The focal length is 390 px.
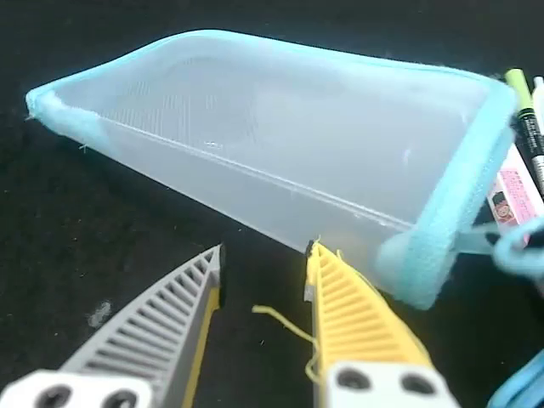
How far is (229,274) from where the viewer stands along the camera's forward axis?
214 millimetres

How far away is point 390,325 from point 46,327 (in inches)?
6.72

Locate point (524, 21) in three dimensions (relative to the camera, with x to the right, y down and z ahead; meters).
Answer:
(0.249, -0.168, 0.364)

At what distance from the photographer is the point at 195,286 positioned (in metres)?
0.11

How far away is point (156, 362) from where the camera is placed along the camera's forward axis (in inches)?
3.23

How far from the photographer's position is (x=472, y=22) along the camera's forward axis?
0.35 metres

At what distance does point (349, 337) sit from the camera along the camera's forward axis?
0.286ft

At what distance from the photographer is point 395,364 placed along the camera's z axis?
0.08 m

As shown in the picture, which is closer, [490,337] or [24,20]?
[490,337]

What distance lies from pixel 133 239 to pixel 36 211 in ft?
0.19

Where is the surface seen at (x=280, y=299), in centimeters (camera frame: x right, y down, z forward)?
(1.0, 5.5, 21.0)

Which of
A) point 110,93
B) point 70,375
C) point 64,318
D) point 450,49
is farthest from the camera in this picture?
point 450,49

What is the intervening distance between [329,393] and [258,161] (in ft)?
0.57

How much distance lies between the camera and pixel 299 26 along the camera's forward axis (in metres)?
0.33

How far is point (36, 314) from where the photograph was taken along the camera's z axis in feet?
0.63

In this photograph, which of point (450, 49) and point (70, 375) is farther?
point (450, 49)

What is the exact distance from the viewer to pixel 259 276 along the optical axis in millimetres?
215

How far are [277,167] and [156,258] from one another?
0.283 feet

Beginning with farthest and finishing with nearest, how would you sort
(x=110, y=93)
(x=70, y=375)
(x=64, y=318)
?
(x=110, y=93) → (x=64, y=318) → (x=70, y=375)

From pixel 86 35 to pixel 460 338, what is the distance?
12.99 inches

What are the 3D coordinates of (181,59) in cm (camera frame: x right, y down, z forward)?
(-5.9, -10.2, 28.6)

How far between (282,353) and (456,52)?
28.8 cm
